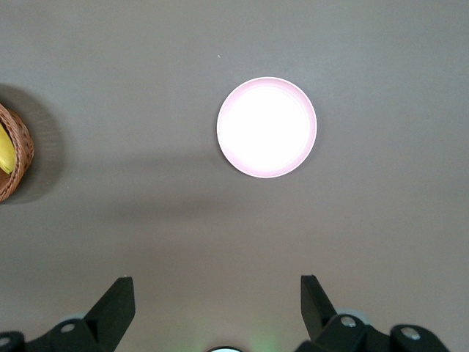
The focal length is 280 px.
Query: With 7 inches more along my pointing direction, would I still be short of the pale pink plate near column 266, row 125?
(A) No
(B) Yes
Result: (B) Yes
Query: You're trying to reach the pale pink plate near column 266, row 125. Move left or right?
(A) right
(B) left
Result: (A) right
Query: Hand frame: the pale pink plate near column 266, row 125's up/down offset from the tool axis?
(A) 5 inches down
(B) 5 inches up
Result: (B) 5 inches up
